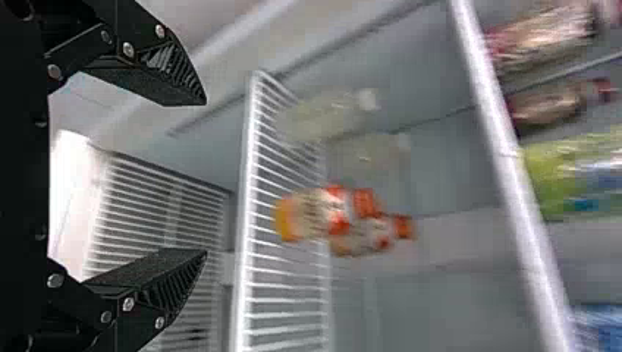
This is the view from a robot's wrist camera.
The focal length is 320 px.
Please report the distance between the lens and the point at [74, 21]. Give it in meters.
About 0.103 m.
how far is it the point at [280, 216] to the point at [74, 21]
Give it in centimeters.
About 33.4 cm.
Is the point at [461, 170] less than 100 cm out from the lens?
Yep.
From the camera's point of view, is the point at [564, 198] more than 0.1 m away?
Yep.
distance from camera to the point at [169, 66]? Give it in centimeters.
About 14.2 cm.
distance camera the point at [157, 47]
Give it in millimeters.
About 134 mm.
